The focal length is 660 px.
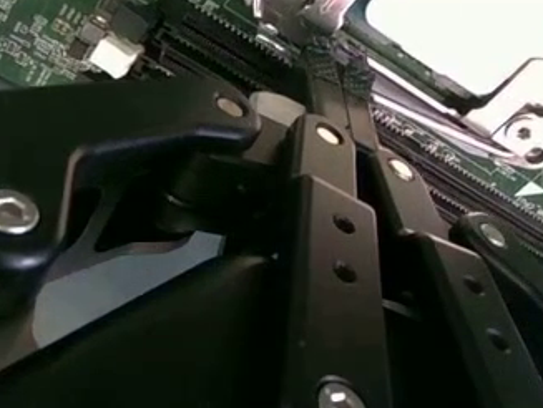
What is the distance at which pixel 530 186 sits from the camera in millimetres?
182

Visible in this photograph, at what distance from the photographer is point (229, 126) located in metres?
0.11

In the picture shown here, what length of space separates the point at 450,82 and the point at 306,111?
0.04 m

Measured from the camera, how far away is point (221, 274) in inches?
3.31

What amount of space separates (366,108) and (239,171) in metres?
0.04

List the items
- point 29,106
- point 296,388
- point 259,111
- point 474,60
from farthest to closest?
1. point 474,60
2. point 259,111
3. point 29,106
4. point 296,388

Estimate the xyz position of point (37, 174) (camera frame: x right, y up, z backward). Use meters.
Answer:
(-0.028, 0.004, -0.079)

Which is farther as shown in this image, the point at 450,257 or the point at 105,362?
the point at 450,257

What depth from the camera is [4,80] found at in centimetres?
16.8

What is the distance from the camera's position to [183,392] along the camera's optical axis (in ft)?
0.22

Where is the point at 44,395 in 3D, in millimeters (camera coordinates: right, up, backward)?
(-20, -17, -60)

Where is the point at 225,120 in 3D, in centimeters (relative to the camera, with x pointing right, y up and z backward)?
(-0.8, 1.4, -10.8)

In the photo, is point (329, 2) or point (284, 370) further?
point (329, 2)

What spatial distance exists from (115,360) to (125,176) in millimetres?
37

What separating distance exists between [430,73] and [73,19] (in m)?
0.09

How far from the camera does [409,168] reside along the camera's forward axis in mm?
127

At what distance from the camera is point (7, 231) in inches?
2.77

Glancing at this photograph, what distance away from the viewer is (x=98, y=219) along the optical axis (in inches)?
3.87

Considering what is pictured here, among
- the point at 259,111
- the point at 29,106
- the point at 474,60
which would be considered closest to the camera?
the point at 29,106

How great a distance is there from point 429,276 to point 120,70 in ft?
0.28

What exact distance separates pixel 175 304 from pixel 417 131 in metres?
0.11

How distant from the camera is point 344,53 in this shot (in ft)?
0.50
